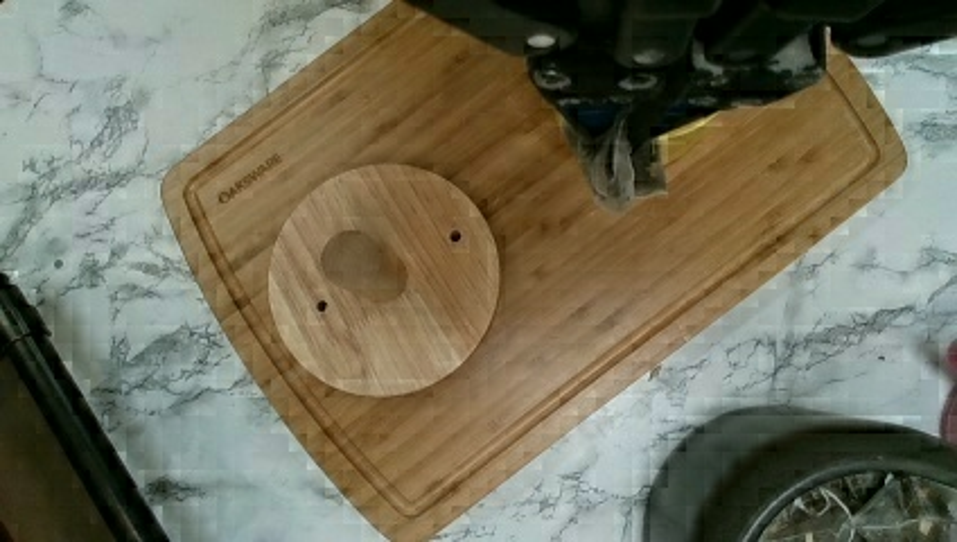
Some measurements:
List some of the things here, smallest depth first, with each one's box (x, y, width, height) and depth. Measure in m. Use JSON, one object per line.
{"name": "black pot", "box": [643, 406, 314, 136], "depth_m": 0.316}
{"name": "round wooden lid", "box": [269, 165, 230, 232], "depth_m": 0.376}
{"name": "wooden cutting board", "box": [163, 5, 742, 535], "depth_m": 0.431}

